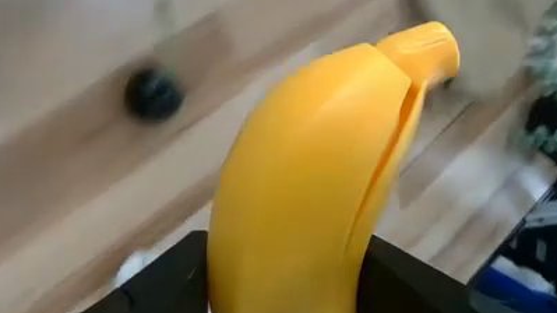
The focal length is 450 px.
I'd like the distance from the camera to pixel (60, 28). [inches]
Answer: 6.7 inches
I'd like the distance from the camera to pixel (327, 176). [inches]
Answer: 3.0 inches
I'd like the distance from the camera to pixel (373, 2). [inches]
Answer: 10.9 inches
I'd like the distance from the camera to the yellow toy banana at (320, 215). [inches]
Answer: 3.1 inches
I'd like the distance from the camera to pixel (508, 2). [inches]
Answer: 14.4 inches
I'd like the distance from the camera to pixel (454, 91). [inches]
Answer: 14.0 inches
